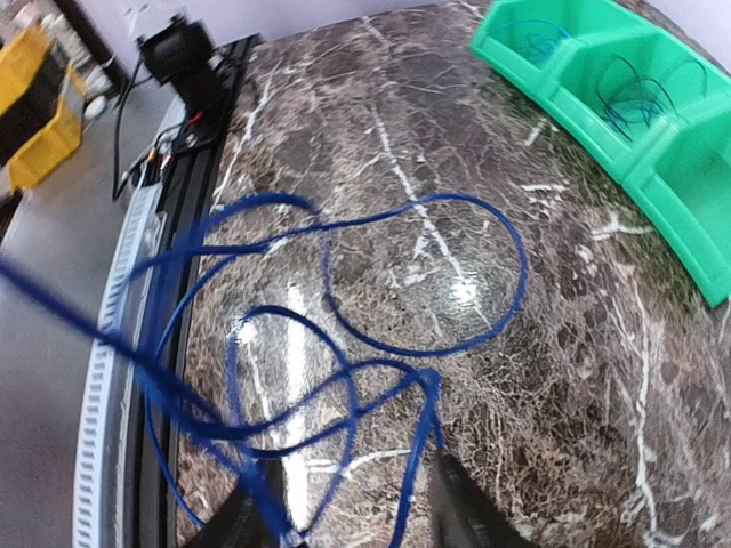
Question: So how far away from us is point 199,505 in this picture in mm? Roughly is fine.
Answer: 239 millimetres

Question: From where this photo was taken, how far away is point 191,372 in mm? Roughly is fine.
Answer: 295 millimetres

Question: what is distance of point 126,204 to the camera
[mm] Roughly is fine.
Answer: 428 millimetres

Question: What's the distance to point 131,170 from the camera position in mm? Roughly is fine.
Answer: 454 millimetres

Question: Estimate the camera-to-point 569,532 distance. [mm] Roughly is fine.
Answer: 179 millimetres

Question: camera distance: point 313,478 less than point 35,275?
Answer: Yes

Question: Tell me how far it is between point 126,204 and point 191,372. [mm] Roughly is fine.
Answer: 262 millimetres

